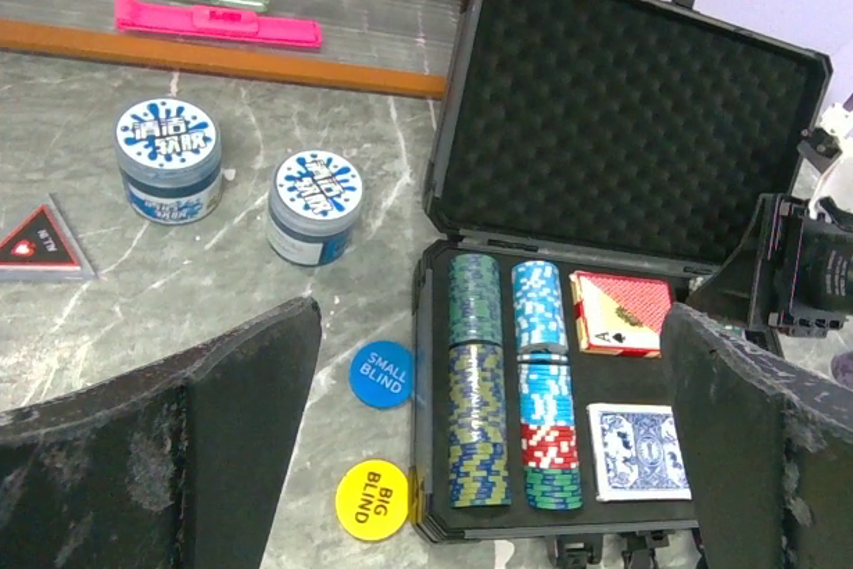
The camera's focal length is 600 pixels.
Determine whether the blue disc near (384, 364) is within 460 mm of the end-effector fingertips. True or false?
True.
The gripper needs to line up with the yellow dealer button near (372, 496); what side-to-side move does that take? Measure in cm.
Left 8.8 cm.
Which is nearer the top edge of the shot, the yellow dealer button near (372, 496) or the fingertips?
The fingertips.
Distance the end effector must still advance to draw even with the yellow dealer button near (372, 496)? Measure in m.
About 0.038 m.
